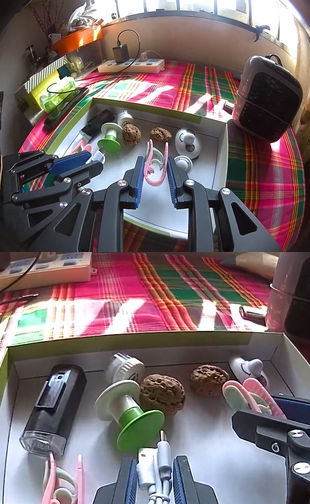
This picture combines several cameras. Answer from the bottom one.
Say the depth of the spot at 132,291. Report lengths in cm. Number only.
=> 32.0
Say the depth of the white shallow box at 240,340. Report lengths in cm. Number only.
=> 21.2
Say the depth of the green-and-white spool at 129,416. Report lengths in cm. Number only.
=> 14.4
